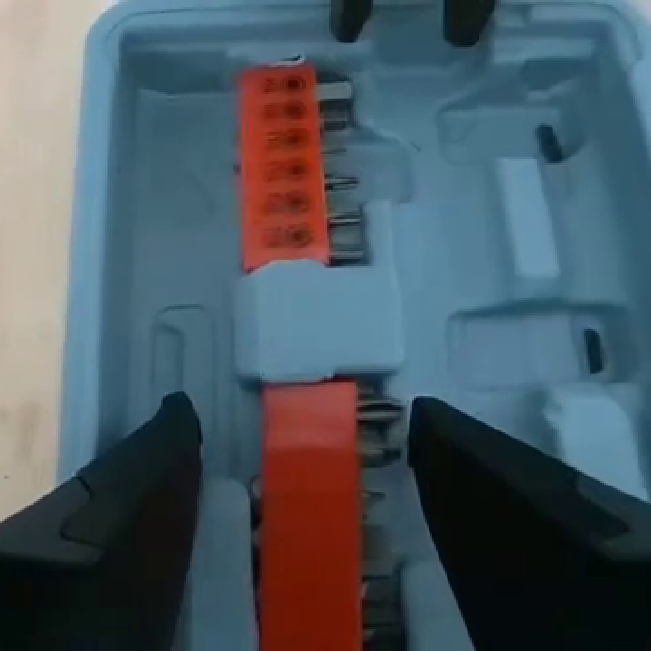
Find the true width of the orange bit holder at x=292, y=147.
1.7 centimetres

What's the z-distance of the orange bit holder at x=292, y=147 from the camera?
11.7 centimetres

